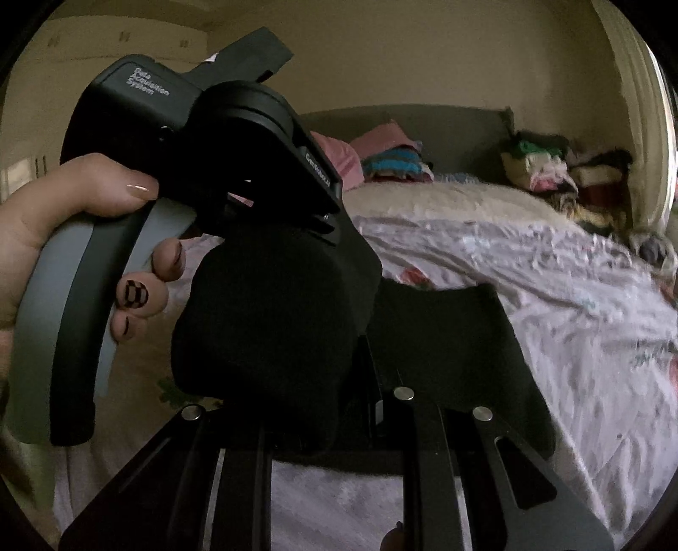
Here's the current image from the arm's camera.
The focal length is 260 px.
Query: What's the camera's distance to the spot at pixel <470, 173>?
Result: 1601 millimeters
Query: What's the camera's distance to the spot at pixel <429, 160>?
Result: 1678 millimeters
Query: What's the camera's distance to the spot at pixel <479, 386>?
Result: 166 millimeters
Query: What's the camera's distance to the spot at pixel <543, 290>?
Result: 291 millimeters
